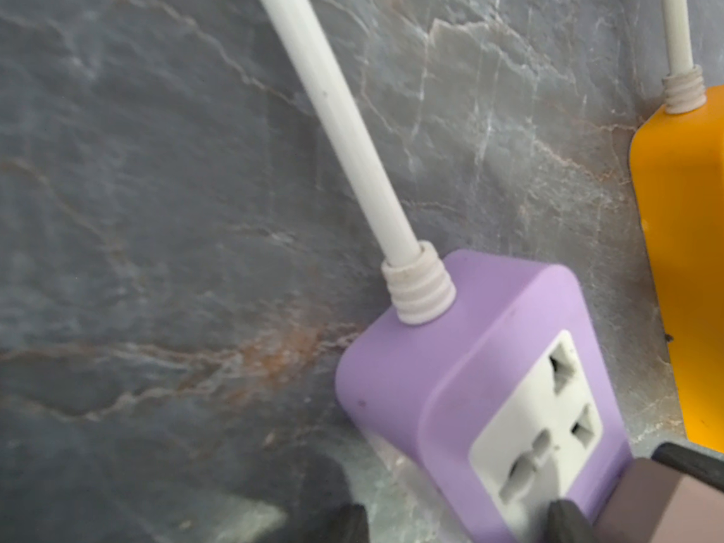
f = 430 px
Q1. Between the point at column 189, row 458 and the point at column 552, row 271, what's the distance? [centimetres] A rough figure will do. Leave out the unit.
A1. 8

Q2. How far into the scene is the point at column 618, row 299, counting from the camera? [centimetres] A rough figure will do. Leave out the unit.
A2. 15

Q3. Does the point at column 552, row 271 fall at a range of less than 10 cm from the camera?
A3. yes

